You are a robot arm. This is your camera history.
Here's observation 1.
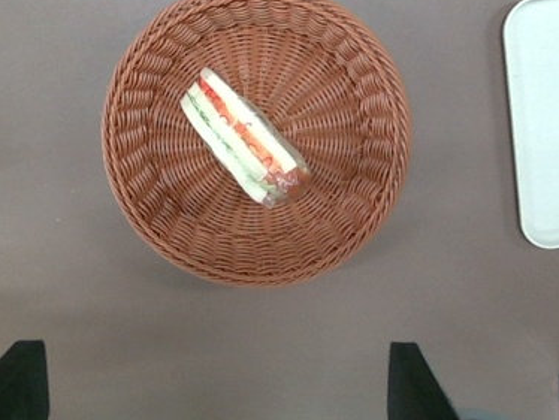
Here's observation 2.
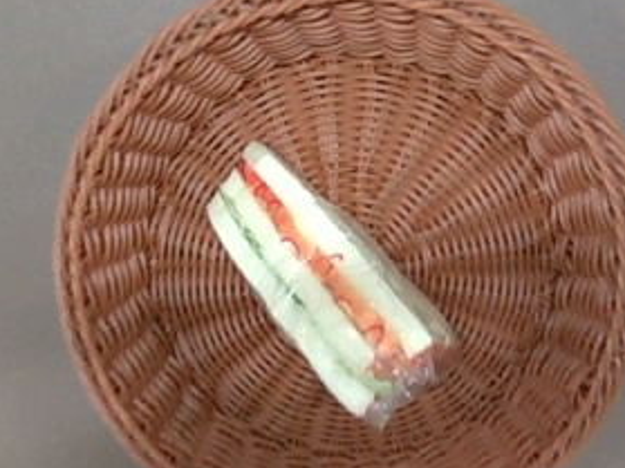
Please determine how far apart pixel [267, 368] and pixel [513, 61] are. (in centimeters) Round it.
20
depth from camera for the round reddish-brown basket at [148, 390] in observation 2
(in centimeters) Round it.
46
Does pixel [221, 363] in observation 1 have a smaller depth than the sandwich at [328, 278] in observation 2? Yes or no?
no
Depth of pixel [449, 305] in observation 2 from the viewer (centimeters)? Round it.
47
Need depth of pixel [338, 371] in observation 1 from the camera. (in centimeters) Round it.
67
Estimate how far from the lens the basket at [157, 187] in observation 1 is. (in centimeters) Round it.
59
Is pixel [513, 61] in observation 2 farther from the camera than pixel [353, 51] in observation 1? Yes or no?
no
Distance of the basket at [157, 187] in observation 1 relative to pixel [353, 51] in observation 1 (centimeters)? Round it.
24
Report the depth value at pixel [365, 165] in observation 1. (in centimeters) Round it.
59
